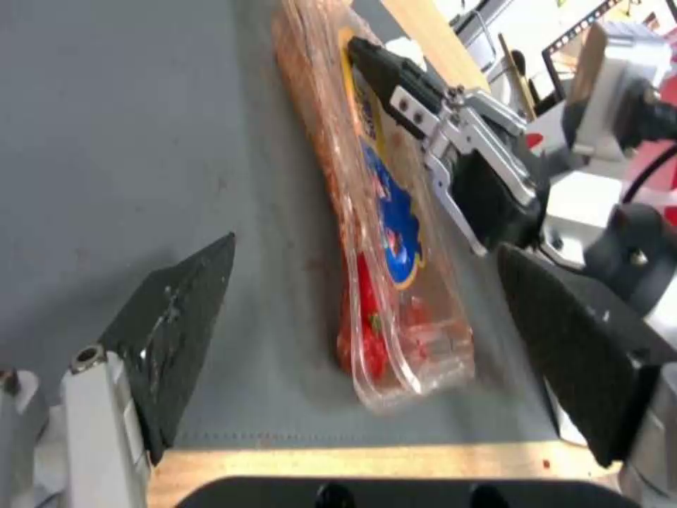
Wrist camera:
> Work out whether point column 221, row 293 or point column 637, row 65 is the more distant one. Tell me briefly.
point column 637, row 65
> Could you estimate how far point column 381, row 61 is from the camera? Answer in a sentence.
It's about 19.0 cm away.
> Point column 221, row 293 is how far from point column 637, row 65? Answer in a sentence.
It's about 18.3 cm.
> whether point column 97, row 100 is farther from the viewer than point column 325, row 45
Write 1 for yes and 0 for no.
0
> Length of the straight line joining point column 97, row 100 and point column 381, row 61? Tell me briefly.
Approximately 13.6 cm.
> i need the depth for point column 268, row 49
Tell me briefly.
Close to 22.0 cm.
